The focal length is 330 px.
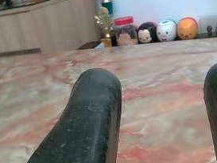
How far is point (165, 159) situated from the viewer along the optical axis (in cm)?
42.5

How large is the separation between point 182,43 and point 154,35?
0.726m

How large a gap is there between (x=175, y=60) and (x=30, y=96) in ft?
1.188

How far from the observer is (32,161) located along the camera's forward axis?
2.62 inches

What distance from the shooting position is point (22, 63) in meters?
1.120

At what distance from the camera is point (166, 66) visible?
0.787 metres

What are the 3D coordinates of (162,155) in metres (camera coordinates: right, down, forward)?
(0.072, 0.099, 0.436)

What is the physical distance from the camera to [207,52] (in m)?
0.827

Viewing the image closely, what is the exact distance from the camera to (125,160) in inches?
17.52

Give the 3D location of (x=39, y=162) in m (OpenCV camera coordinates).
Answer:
(-0.013, 0.016, 0.065)

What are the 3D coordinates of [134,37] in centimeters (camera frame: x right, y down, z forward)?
(13.5, -22.9, 166.5)

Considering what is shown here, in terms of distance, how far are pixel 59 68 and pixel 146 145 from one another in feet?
1.791

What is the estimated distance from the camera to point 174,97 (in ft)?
1.972

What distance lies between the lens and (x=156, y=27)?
1.689 metres

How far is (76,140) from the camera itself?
2.64 inches
